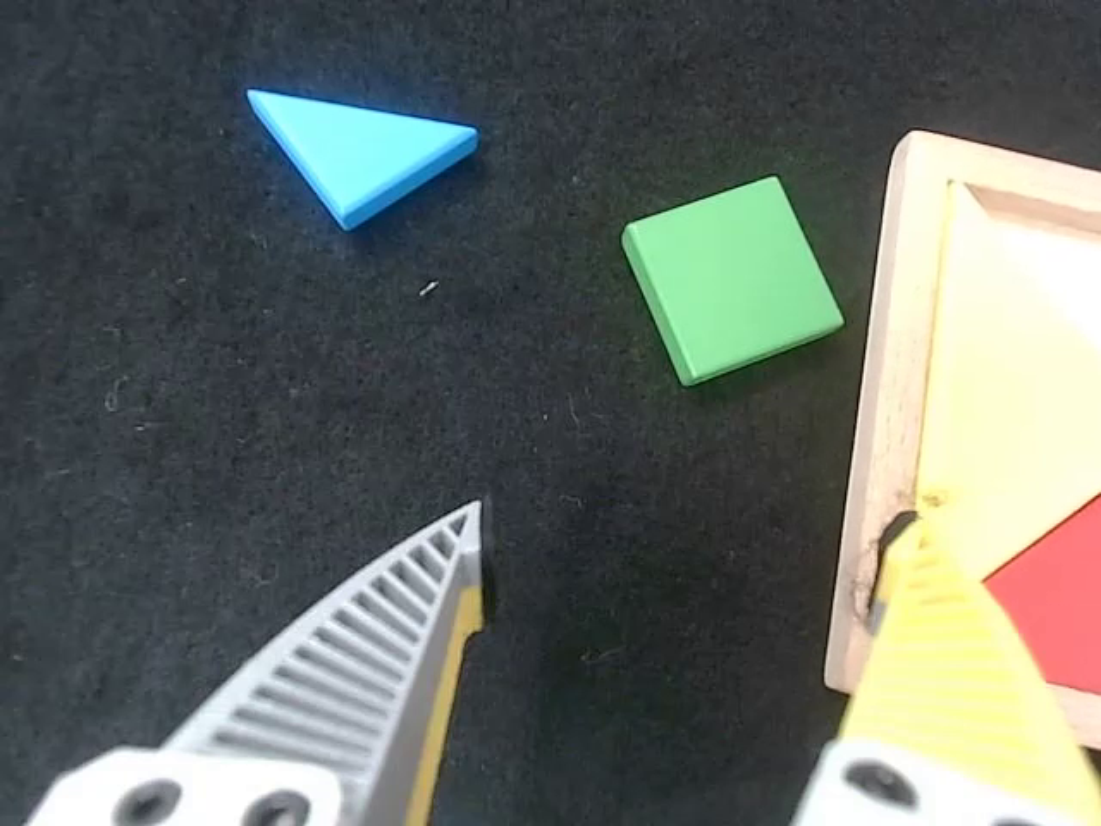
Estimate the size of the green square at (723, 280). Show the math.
Real size ~ 3.6 cm
Endpoints: (648, 309), (811, 248)
Size in the image = sqrt((811 - 648)**2 + (309 - 248)**2) = 174 px
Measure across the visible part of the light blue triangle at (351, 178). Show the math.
Real size ~ 2.6 cm
Endpoints: (343, 227), (363, 109)
Size in the image = sqrt((363 - 343)**2 + (227 - 109)**2) = 120 px
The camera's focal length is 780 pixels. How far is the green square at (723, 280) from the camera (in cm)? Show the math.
Depth = focal length * real size / size in the image = 780 * 3.6 / 174 = 16.1 cm
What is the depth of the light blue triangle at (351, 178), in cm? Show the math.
Depth = focal length * real size / size in the image = 780 * 2.6 / 120 = 16.9 cm
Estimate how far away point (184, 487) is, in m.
0.152
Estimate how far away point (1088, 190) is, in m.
0.174
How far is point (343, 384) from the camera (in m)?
0.158
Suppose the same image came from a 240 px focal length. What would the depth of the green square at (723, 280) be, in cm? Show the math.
Depth = focal length * real size / size in the image = 240 * 3.6 / 174 = 5.0 cm
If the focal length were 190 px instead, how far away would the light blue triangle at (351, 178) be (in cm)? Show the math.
Depth = focal length * real size / size in the image = 190 * 2.6 / 120 = 4.1 cm
